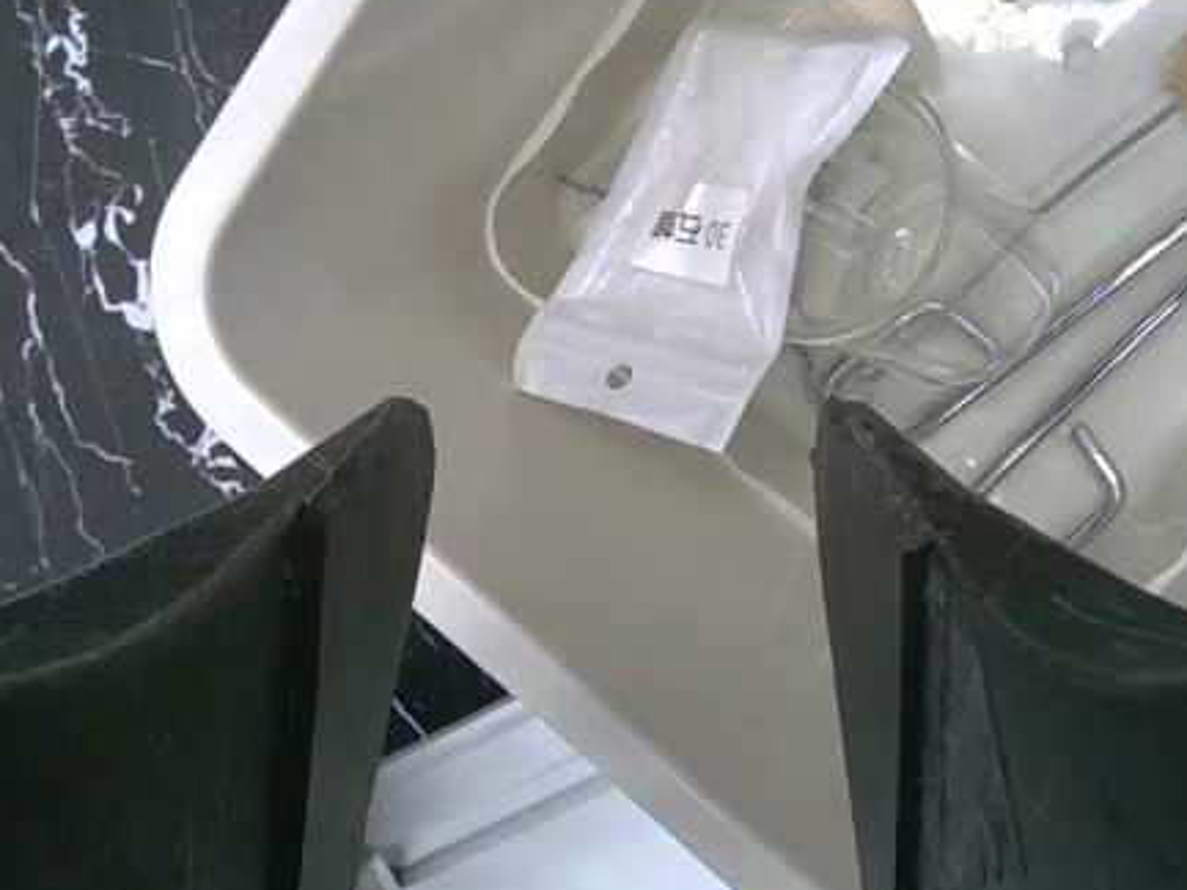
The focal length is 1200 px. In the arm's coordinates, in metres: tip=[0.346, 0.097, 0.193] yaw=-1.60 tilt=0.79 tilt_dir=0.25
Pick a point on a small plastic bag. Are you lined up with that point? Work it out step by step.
Small plastic bag: pixel (647, 347)
Where the gripper would land, going straight down: (751, 322)
Error right in the image ≈ -0.021 m
Error up in the image ≈ -0.006 m
Image right, in the arm's axes = (cos(yaw), sin(yaw)) = (cos(-1.60), sin(-1.60)) = (-0.029, -1.000)
Image up, in the arm's axes = (-sin(yaw), cos(yaw)) = (1.000, -0.029)
Move = error right × image right + error up × image up = -0.021 × (-0.029, -1.000) + (-0.006) × (1.000, -0.029) = (-0.005, 0.021) m
New position = tip + move = (0.346, 0.097) + (-0.005, 0.021) = (0.341, 0.118) m
Distance to move = √((-0.005)² + 0.021²) = 0.022 m
Lined up (within 0.02 m)? 0.022 ≥ 0.02, so no
